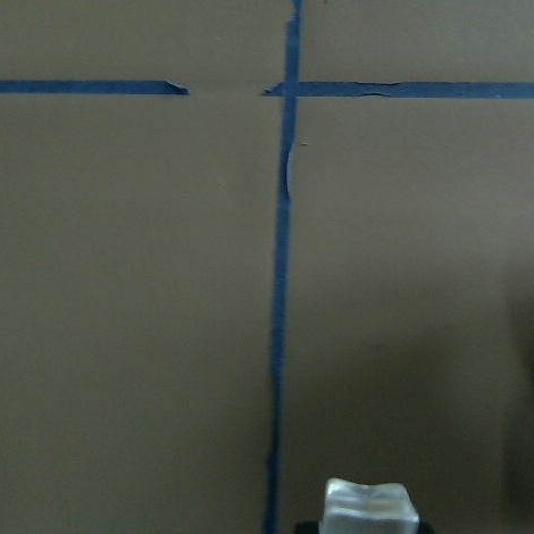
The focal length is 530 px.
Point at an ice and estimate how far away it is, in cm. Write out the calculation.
Location: (364, 514)
Edges: (324, 511), (415, 511)
Size in the image = 415 - 324 = 91 px
Actual size ≈ 2.7 cm
Distance from the camera = focal length * actual size / size in the image = 530 * 2.7 / 91 = 15.7 cm
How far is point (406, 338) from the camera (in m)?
0.35
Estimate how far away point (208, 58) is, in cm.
36.9
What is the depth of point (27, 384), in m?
0.40
